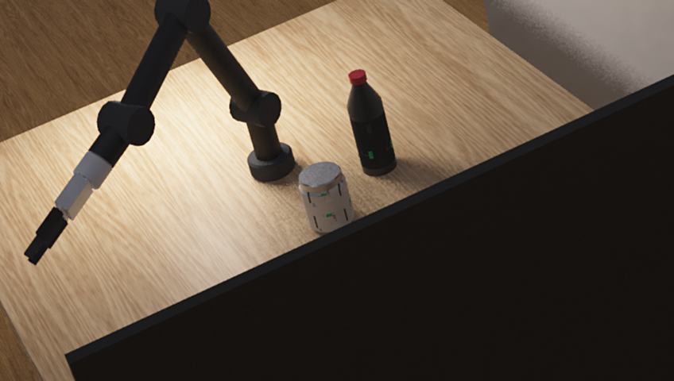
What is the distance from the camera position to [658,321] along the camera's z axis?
7.128 ft

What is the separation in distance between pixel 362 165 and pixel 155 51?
0.449 meters

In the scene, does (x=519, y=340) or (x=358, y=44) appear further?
(x=358, y=44)

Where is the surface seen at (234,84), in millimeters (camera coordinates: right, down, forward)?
(-172, -179, 2891)

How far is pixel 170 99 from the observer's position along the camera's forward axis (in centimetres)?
333.6

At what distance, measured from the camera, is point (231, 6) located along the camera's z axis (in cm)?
519.4

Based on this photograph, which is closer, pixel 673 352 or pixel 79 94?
pixel 673 352

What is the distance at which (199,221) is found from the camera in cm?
296.2

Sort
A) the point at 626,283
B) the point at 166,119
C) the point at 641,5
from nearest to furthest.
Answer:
the point at 626,283, the point at 641,5, the point at 166,119

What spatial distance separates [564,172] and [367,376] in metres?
0.331

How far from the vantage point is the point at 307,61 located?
3.342 meters

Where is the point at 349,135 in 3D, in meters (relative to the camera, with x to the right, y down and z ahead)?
(0.022, -0.099, 3.085)

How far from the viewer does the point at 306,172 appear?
2830 mm

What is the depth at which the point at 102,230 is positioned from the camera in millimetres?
3004

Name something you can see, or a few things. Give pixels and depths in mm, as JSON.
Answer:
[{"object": "jar", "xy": [325, 197], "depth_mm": 2799}]

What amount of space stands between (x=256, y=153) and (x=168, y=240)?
8.85 inches

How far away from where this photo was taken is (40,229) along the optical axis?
102.16 inches

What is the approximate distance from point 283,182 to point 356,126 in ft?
0.611
